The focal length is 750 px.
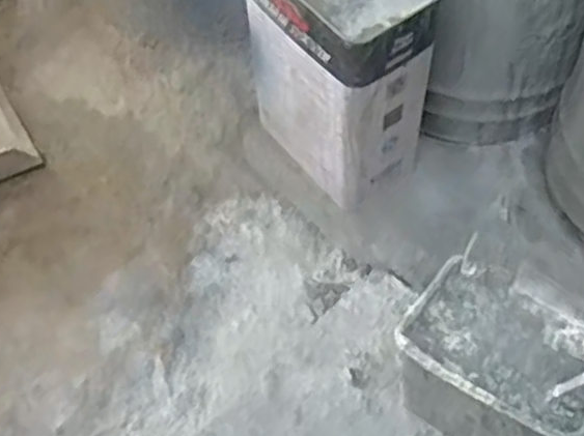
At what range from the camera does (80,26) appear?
1.096 meters

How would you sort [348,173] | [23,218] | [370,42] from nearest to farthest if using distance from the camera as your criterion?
[370,42], [348,173], [23,218]

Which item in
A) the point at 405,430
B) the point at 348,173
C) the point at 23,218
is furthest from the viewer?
the point at 23,218

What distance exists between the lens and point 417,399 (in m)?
0.621

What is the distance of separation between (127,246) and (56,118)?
0.250 meters

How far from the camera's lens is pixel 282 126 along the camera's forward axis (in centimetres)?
79.3

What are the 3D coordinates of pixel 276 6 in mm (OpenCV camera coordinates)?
(-13, -184, 645)

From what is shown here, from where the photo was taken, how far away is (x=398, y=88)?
0.662 metres

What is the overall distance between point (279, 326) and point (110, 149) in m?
0.343

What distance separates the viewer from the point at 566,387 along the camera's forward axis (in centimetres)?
52.5

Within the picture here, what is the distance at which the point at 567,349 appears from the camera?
0.556 metres

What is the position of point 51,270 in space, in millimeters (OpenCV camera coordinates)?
(-269, 58, 876)

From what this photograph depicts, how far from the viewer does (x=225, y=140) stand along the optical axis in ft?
3.063

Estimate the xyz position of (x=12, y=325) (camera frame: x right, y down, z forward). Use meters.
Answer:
(-0.295, 0.114, 0.837)

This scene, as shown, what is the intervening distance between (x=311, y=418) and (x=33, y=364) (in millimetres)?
315

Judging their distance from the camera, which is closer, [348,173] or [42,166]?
[348,173]

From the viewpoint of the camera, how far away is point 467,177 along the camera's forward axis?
0.816m

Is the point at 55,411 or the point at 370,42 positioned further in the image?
the point at 55,411

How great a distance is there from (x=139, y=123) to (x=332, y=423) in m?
0.493

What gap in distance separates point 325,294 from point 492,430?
0.281 m

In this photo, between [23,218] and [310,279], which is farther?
[23,218]

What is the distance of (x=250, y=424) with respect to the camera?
0.663 meters

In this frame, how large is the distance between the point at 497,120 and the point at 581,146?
0.131 metres
